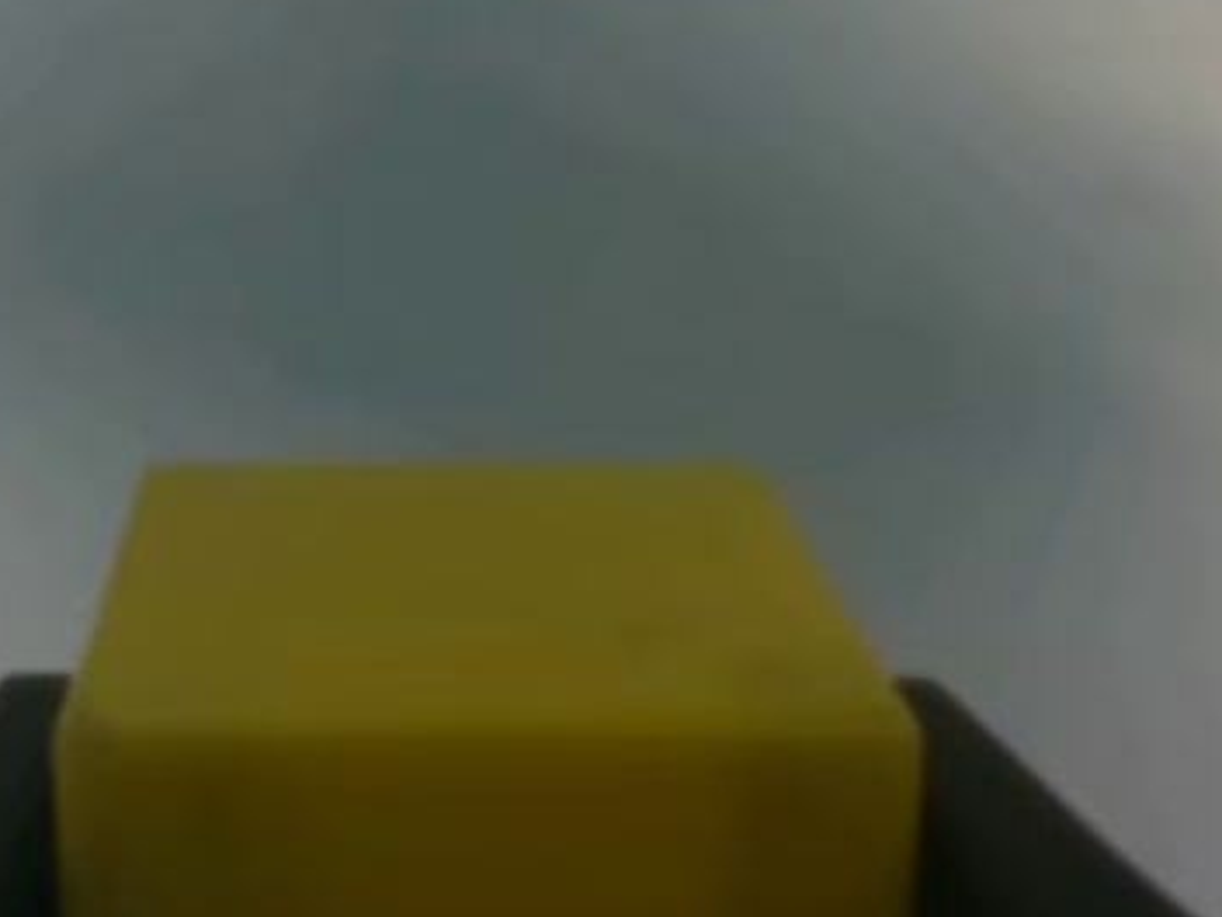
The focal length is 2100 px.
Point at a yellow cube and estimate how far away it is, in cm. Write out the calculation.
Location: (456, 765)
Edges: (57, 764), (918, 764)
Size in the image = 918 - 57 = 861 px
Actual size ~ 4.2 cm
Depth = focal length * actual size / size in the image = 2100 * 4.2 / 861 = 10.2 cm
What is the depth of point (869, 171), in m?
0.218
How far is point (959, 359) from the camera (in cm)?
21.9
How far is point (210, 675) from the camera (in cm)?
10.5
